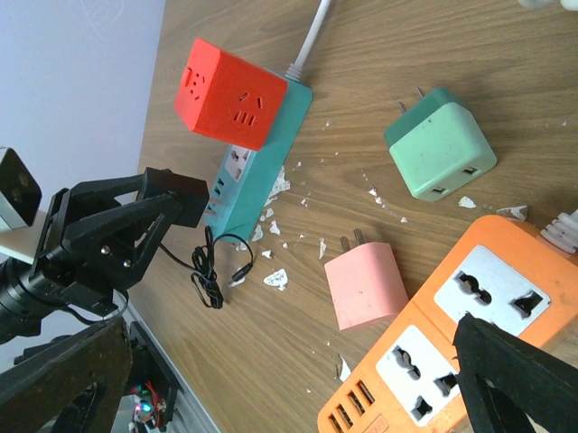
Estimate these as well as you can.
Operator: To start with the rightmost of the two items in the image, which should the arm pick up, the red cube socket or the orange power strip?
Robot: the orange power strip
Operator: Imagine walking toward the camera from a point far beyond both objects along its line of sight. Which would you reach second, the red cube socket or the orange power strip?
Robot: the orange power strip
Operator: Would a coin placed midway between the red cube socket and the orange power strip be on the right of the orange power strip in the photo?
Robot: no
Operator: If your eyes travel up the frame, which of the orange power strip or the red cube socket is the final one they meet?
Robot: the red cube socket
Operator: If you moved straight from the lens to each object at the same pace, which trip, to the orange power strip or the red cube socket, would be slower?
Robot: the red cube socket
